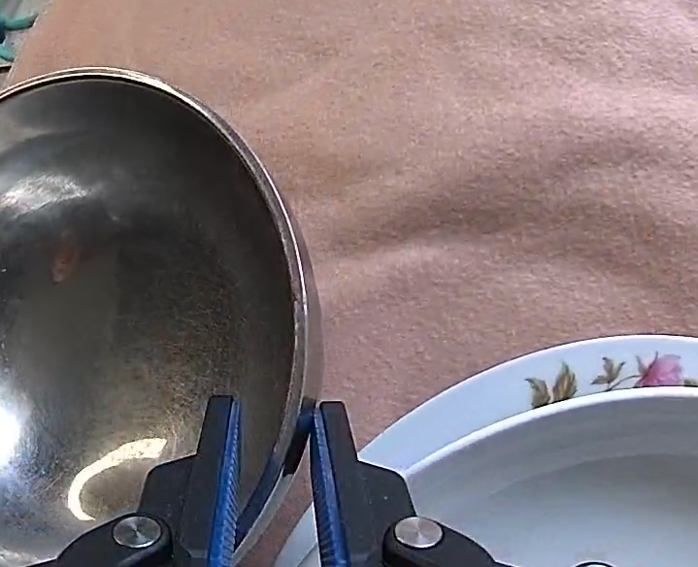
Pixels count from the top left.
Input: Give me the depth of the point at column 367, row 318.
Output: 19.0 cm.
Input: If I'm looking through this camera, how far away is the towel at pixel column 554, row 40?
Output: 18.8 cm.
Input: Estimate depth: the point at column 337, row 308.
Output: 19.3 cm.
